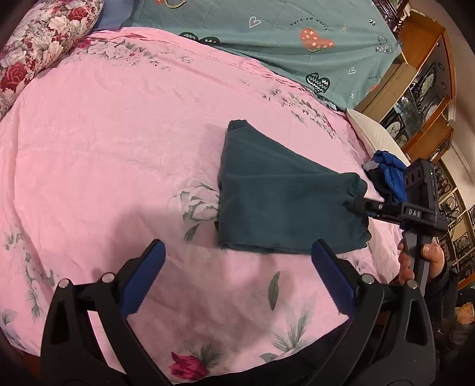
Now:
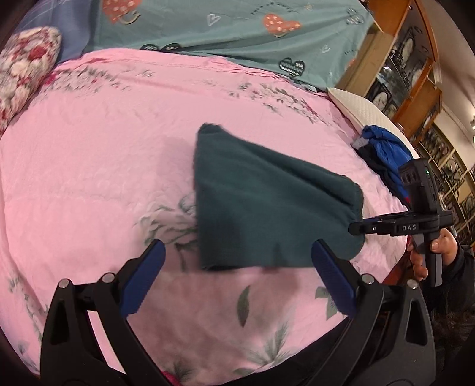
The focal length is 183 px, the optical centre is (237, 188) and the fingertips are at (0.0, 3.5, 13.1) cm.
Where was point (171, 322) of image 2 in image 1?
[206, 300]
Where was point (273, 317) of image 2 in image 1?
[298, 305]
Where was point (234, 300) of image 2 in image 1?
[266, 284]
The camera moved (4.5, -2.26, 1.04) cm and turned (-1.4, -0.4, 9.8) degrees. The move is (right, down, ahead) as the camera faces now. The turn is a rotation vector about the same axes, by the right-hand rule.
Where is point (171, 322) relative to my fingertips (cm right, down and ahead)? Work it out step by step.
In image 1: (206, 300)
Lens distortion: too large to triangulate
Depth: about 11.3 cm
Right of the camera: about -5.4 cm
Down from the camera: about 11.0 cm
Offset = (right, down, depth) - fingertips = (-5.4, 11.0, 11.3) - (0.0, 3.5, 13.1) = (-5.4, 7.5, -1.8) cm
Between the fingers? no
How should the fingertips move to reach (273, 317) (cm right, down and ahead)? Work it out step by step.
In image 1: (298, 305)
Lens distortion: too large to triangulate
Depth: about 13.8 cm
Right of the camera: about 3.4 cm
Down from the camera: about 12.1 cm
Offset = (right, down, depth) - fingertips = (3.4, 12.1, 13.8) - (0.0, 3.5, 13.1) = (3.4, 8.6, 0.7) cm
Between the fingers? no
